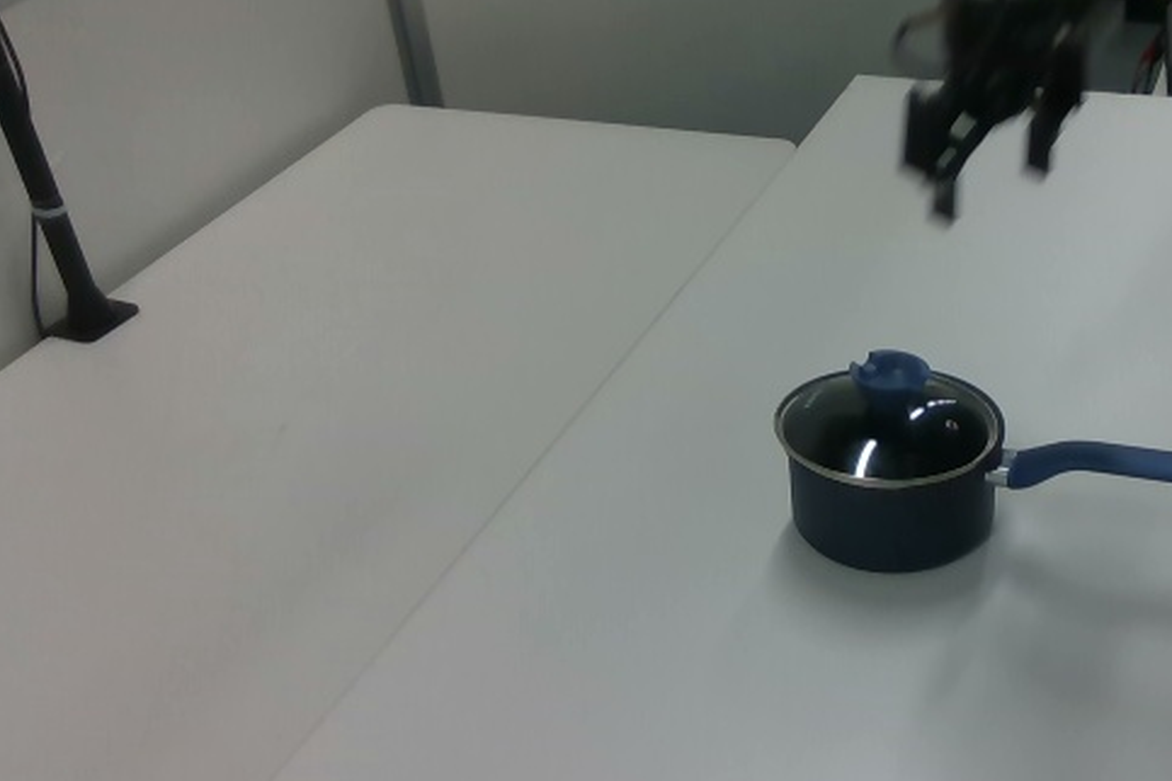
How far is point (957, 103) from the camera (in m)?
0.98
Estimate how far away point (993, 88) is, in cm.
97.1
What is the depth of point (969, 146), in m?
0.98
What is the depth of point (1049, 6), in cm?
92.5
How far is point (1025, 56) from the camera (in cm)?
93.8
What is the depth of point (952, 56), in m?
0.96
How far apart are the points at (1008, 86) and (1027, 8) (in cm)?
7.1
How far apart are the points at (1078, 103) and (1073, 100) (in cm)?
0.5
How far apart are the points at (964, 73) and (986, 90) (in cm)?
2.3
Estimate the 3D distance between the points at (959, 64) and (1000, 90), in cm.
3.5
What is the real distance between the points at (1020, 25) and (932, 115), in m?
0.08
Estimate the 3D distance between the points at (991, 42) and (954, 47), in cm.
2.9
